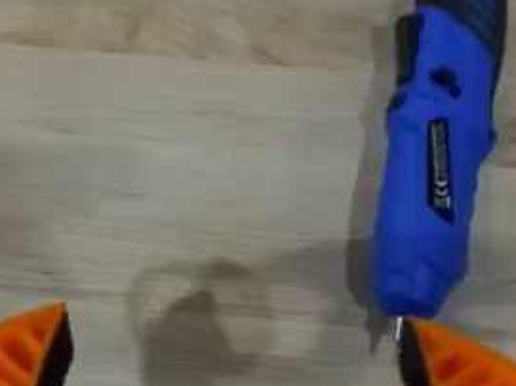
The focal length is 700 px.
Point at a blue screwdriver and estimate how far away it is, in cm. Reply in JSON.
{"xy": [454, 29], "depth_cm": 33.8}
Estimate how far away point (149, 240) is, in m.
0.381
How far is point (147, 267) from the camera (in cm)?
38.1
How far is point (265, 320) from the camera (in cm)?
37.8
